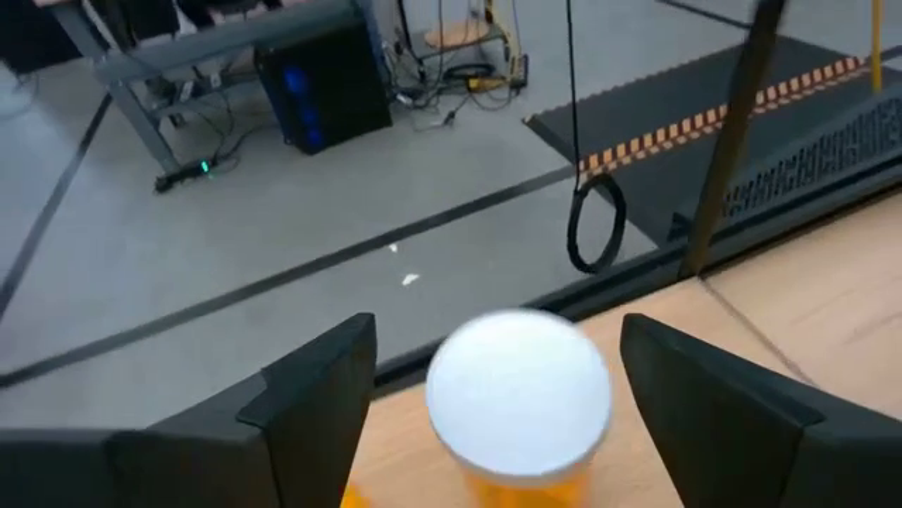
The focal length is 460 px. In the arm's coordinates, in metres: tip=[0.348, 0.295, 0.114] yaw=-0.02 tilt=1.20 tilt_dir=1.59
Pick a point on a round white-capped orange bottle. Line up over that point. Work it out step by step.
Round white-capped orange bottle: at (517, 402)
Going straight down, the gripper lands at: (498, 355)
Gap right in the picture ≈ 0.004 m
Gap up in the picture ≈ -0.013 m
Picture right, in the arm's axes = (cos(yaw), sin(yaw)) = (cos(-0.02), sin(-0.02)) = (1.000, -0.020)
Picture up, in the arm's axes = (-sin(yaw), cos(yaw)) = (0.020, 1.000)
Move = gap right · picture right + gap up · picture up = 0.004 · (1.000, -0.020) + (-0.013) · (0.020, 1.000) = (0.004, -0.013) m
New position = tip + move = (0.348, 0.295) + (0.004, -0.013) = (0.352, 0.282) m
Length of the move = √(0.004² + (-0.013)²) = 0.014 m
Lined up already (within 0.02 m)? 0.014 < 0.02, so yes
